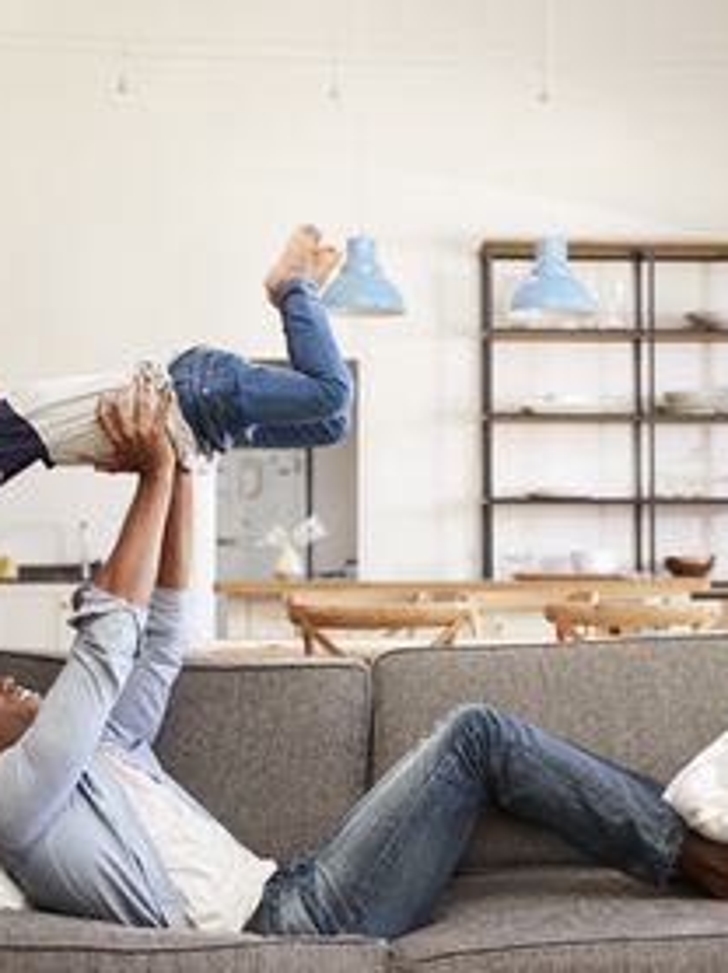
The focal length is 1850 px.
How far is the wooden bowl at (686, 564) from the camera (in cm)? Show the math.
Edges: (663, 565), (714, 565)
True span ≈ 21.6 cm
Span in pixels = 714 − 663 = 51 px
Distance from the camera = focal length × true span ÷ span in pixels = 1850 × 21.6 ÷ 51 = 783.5 cm
